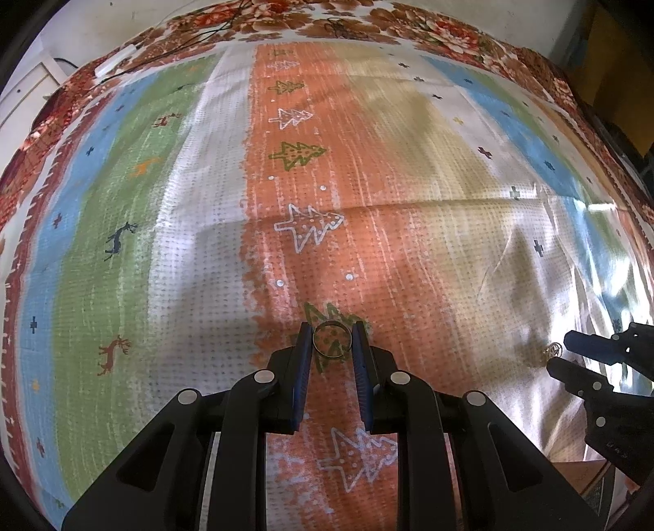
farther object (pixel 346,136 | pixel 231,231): Pixel 346,136
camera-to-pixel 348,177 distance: 173 mm
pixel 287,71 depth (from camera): 250 mm
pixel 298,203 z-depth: 161 mm
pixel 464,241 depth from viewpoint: 159 mm
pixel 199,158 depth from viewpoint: 174 mm
